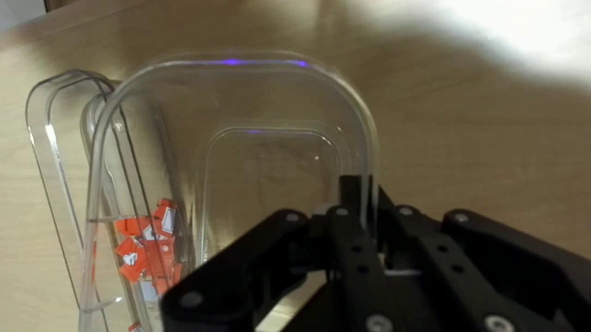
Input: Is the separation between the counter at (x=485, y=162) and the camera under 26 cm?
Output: yes
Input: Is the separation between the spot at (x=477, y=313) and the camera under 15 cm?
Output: yes
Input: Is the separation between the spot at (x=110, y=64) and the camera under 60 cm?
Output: yes
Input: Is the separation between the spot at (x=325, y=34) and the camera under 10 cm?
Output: no
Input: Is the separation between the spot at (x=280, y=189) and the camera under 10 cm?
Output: no
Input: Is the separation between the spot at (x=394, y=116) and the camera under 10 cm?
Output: no
